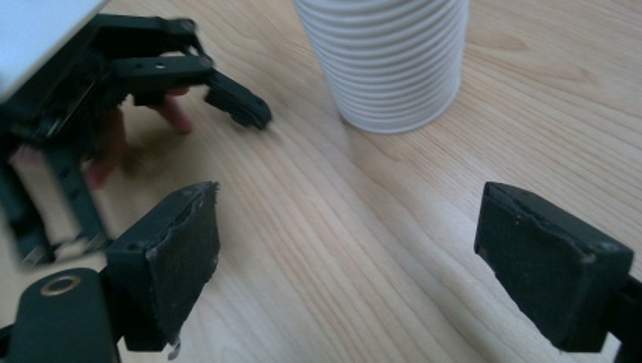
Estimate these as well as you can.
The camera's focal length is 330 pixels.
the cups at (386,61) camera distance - 13.2 cm
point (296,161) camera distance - 19.4 cm
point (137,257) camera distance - 6.1 cm
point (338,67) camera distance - 14.6 cm
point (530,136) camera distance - 15.8 cm
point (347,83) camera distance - 15.4 cm
